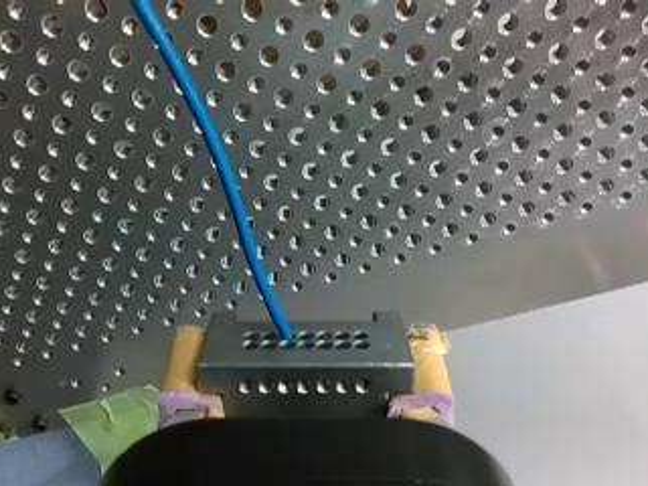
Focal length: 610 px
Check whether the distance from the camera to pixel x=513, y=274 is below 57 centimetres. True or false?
True
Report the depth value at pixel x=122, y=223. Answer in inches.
12.4 inches
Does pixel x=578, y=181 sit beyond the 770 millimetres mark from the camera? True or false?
False
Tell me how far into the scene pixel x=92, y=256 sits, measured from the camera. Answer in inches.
12.6 inches
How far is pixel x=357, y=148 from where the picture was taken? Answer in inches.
11.6 inches
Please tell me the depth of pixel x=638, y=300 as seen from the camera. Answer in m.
0.380 metres
